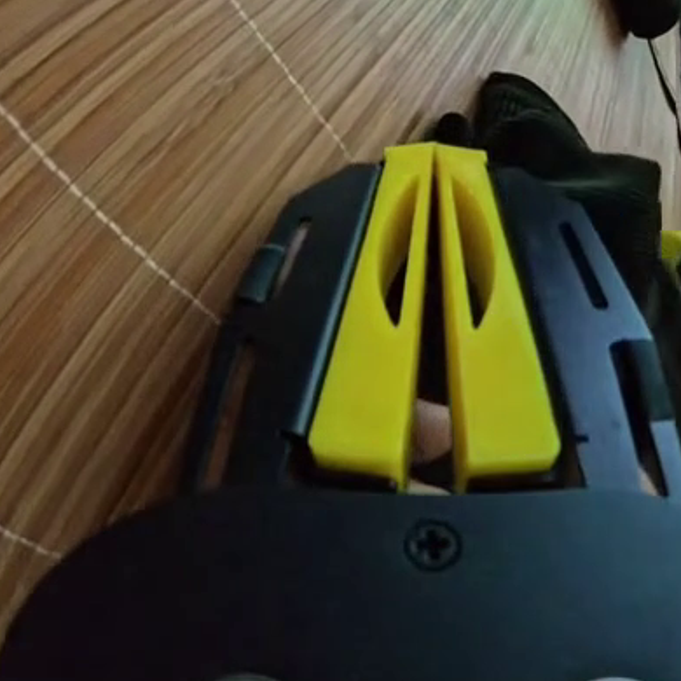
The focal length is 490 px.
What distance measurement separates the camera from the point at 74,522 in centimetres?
12.3

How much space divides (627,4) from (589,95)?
0.196 m

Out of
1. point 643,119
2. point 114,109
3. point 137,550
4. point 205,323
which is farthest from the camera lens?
point 643,119

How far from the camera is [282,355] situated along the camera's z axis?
8.1cm

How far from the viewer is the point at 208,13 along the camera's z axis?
12.7cm

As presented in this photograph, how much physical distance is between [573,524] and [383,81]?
0.589 ft

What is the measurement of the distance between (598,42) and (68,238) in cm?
46.7

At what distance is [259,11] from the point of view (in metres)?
0.139

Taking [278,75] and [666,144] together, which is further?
[666,144]

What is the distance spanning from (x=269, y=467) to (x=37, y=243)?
84 mm

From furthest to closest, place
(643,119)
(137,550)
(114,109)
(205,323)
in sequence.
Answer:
(643,119)
(205,323)
(114,109)
(137,550)

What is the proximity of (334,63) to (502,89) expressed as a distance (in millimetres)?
107

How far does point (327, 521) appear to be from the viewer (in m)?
0.060

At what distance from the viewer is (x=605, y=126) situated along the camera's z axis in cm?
36.8

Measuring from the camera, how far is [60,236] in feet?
0.374

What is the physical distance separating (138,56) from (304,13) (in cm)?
6.8

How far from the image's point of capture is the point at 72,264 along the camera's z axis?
11.7 cm

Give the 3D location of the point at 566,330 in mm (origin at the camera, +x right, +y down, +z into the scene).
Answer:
(36, 0, 75)

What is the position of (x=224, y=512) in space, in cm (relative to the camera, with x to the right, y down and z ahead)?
(-1.5, 2.2, 6.3)

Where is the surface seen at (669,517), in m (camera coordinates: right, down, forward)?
(0.038, 0.025, 0.052)

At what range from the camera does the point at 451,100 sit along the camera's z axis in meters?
0.212
